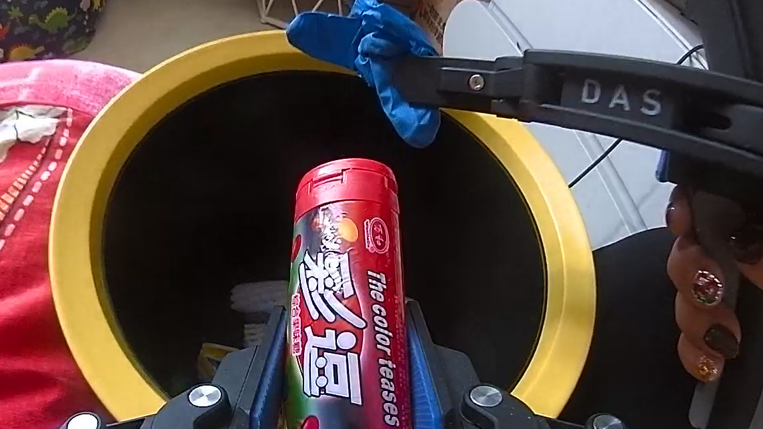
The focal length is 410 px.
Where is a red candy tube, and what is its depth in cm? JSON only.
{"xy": [346, 368], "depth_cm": 9.0}
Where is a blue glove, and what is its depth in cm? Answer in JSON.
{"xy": [365, 43], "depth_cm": 15.2}
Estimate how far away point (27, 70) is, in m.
0.227
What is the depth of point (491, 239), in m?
0.260
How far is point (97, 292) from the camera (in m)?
0.139
